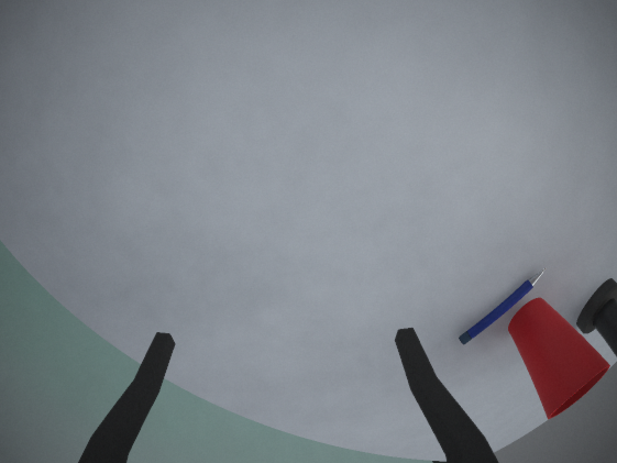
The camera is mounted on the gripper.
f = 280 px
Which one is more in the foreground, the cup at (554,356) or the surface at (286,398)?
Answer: the cup at (554,356)
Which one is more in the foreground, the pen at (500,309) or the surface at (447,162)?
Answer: the surface at (447,162)
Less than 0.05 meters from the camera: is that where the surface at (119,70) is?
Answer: no
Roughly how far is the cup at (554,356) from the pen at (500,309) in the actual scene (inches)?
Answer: 3 inches
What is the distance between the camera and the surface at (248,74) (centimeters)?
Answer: 12 centimeters
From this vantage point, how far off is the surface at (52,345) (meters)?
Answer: 0.26 meters
